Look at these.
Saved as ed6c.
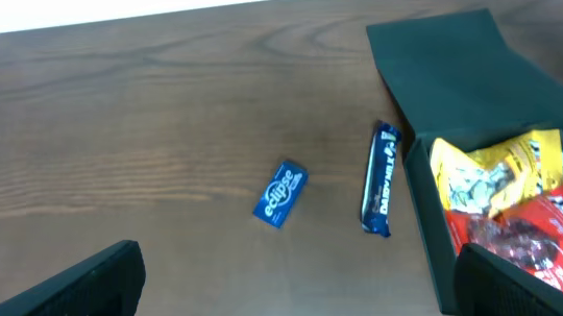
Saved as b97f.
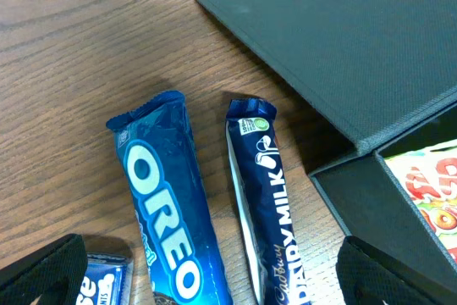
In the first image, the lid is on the right.
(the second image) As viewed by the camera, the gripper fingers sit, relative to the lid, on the left.
